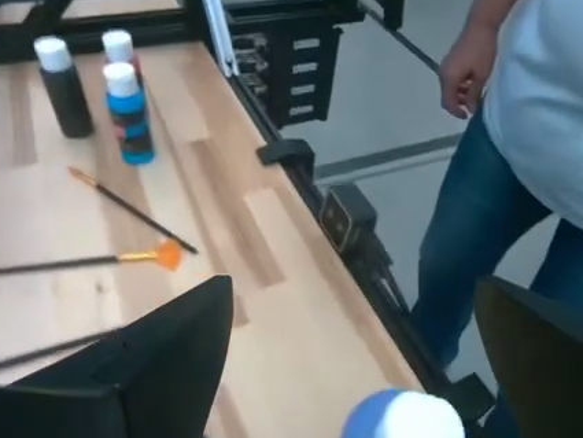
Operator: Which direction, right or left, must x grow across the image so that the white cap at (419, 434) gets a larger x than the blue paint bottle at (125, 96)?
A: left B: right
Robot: B: right
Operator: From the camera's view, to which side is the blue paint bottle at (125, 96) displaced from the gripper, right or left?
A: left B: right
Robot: A: left
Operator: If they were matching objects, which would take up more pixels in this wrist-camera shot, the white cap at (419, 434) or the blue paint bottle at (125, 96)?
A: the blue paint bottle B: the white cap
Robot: B: the white cap
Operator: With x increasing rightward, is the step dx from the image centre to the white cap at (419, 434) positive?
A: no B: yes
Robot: B: yes
